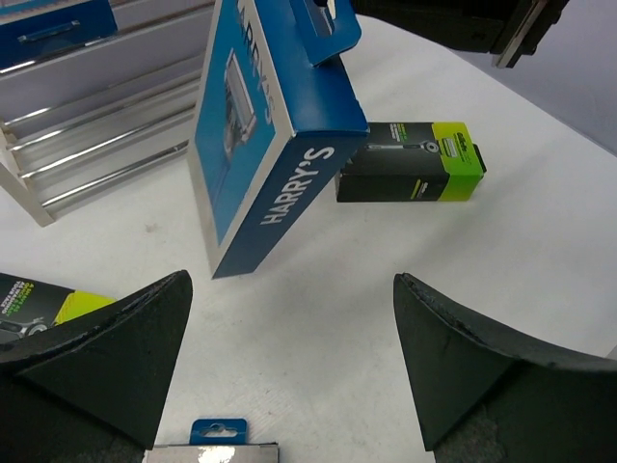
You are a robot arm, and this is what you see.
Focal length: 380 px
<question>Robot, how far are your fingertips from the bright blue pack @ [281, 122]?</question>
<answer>63 mm.</answer>
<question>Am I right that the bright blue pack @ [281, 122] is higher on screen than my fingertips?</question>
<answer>Yes.</answer>
